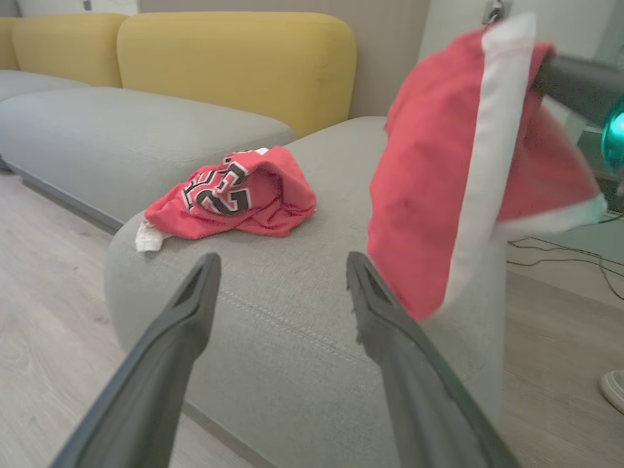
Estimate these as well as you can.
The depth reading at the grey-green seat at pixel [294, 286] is 366 millimeters.
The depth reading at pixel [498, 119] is 175 millimeters.
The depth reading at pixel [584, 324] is 876 millimeters.
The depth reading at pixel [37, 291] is 765 millimeters.
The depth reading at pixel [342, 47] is 1079 millimeters.
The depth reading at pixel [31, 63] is 1847 millimeters.
